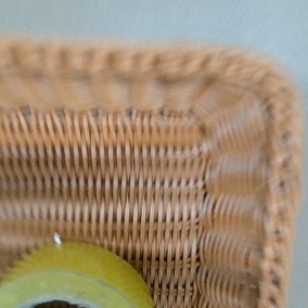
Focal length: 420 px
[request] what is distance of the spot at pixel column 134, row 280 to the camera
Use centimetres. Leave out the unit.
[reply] 25.0
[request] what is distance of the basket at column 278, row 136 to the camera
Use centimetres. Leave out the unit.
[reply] 19.9
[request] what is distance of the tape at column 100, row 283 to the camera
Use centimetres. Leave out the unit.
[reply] 21.7
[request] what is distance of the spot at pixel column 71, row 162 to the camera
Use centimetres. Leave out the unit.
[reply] 25.7
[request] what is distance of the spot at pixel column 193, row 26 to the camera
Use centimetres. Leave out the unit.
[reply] 25.1
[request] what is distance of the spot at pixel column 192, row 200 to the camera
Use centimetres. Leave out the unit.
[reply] 25.8
